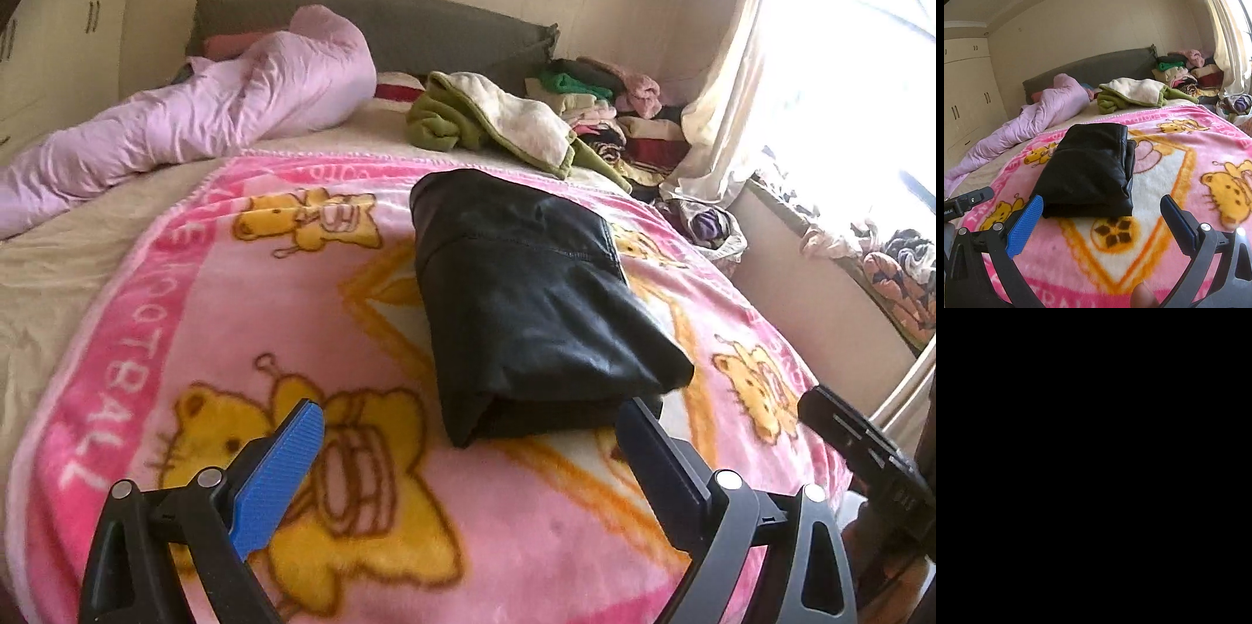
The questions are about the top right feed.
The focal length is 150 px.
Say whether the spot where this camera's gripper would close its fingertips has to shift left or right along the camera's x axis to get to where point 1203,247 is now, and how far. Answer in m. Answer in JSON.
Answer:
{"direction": "right", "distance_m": 0.046}

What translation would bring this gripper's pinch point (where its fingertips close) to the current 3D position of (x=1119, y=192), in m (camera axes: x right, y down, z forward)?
(0.029, 0.023, 0.091)

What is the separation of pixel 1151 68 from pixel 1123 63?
0.42 meters

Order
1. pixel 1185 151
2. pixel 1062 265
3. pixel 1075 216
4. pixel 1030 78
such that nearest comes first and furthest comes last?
pixel 1062 265
pixel 1075 216
pixel 1185 151
pixel 1030 78

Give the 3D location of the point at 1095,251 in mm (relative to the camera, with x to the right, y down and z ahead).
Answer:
(-5, 159, 200)

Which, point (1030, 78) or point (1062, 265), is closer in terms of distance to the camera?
point (1062, 265)

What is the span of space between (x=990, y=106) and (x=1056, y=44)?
1629 mm

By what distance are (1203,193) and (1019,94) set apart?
2938 mm

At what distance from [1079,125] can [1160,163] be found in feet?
0.86

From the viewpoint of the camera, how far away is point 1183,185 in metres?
0.27

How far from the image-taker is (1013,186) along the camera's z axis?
43.8cm

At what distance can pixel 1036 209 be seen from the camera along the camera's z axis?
9.8 centimetres

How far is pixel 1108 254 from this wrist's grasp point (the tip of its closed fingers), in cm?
13.7

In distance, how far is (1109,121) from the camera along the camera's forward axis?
759mm

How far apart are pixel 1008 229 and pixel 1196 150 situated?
450 millimetres

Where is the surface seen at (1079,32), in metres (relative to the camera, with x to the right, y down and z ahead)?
(-0.305, -1.927, 1.683)

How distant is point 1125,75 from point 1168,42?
99.7 centimetres

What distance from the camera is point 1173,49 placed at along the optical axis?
1.62 meters

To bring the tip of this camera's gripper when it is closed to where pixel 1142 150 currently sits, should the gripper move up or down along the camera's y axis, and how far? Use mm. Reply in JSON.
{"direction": "up", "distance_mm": 49}

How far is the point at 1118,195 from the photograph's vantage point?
22.0 cm

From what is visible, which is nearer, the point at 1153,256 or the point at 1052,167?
the point at 1153,256

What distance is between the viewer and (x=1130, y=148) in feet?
1.14

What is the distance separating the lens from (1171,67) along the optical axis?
4.269 feet

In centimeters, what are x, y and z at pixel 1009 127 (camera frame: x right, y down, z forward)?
(-60.8, -17.8, 85.1)

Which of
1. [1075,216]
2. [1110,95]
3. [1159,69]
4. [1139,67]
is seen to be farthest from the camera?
[1139,67]

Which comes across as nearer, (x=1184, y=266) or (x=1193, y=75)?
(x=1184, y=266)

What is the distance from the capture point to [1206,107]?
3.906 ft
